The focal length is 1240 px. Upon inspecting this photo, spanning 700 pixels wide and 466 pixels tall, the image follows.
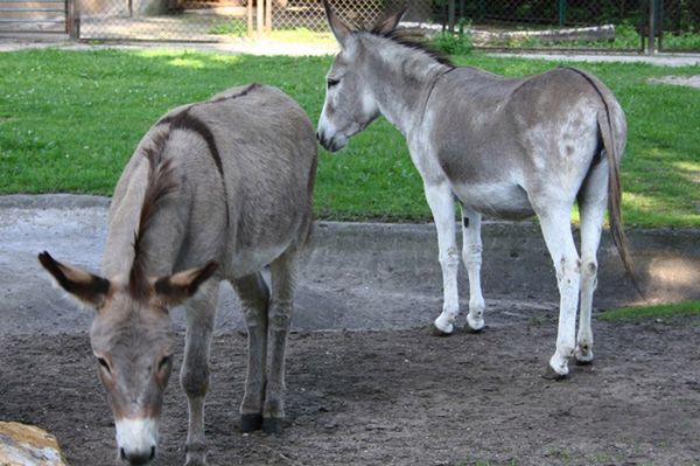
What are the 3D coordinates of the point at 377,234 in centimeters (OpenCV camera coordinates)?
(21, 1, 969)

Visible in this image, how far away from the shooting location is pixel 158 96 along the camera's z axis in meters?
15.1

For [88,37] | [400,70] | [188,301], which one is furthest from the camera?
[88,37]

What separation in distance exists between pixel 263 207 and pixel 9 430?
166 cm

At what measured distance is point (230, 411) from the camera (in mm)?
6707

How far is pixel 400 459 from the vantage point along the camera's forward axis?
5.87m

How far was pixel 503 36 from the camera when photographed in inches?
892

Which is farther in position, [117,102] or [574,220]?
[117,102]

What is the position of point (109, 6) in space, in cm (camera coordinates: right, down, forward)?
(-525, -493, 2691)

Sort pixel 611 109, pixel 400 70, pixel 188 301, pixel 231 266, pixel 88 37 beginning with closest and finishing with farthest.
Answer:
1. pixel 188 301
2. pixel 231 266
3. pixel 611 109
4. pixel 400 70
5. pixel 88 37

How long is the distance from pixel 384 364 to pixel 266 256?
5.28 ft

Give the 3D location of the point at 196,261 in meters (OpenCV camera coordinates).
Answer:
(-0.68, 0.12, 5.45)

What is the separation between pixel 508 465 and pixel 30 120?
928 centimetres

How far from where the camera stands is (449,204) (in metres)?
8.05

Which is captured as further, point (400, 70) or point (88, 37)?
point (88, 37)

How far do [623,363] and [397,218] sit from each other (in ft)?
9.97

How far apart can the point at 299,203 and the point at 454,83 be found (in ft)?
6.53

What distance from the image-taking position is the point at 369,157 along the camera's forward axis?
40.2ft

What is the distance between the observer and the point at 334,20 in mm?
8844

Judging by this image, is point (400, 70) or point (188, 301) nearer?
point (188, 301)

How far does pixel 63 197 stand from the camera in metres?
10.6

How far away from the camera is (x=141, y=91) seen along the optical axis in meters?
15.6

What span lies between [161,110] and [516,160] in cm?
761
